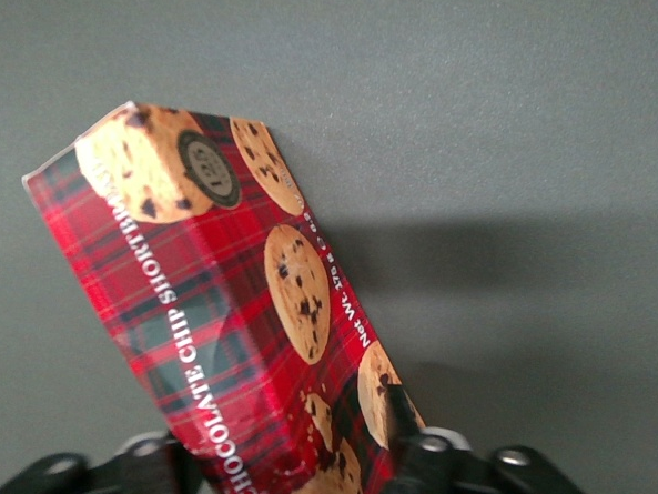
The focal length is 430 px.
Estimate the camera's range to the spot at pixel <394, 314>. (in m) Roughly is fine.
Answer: 0.19
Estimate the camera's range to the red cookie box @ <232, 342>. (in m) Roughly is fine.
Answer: 0.10
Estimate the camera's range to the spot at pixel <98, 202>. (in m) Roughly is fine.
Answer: 0.10
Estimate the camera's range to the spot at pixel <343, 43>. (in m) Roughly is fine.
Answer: 0.17
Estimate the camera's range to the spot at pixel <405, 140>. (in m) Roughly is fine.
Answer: 0.17
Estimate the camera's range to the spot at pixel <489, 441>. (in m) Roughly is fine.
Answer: 0.19
